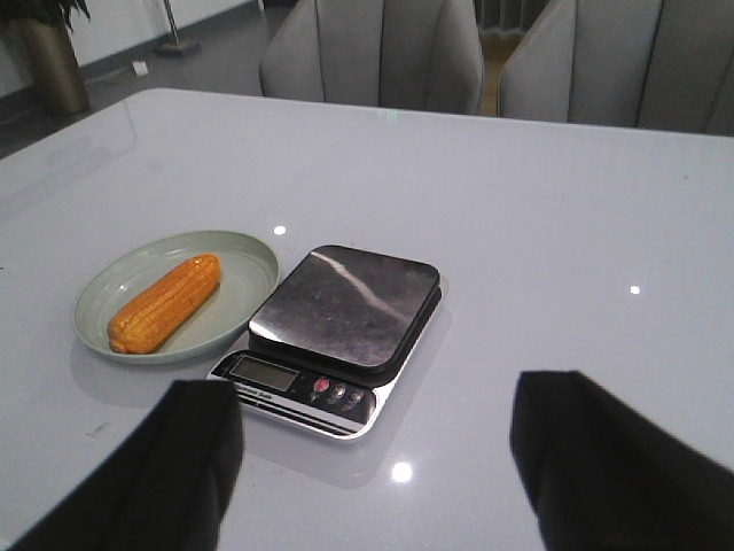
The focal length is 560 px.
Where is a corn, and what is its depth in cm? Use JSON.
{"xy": [154, 315], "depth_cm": 50.1}
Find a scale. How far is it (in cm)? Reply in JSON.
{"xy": [317, 362], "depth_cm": 45.0}
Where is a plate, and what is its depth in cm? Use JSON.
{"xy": [250, 270], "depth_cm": 59.6}
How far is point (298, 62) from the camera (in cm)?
123.2
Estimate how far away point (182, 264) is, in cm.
55.4
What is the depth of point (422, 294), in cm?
49.3
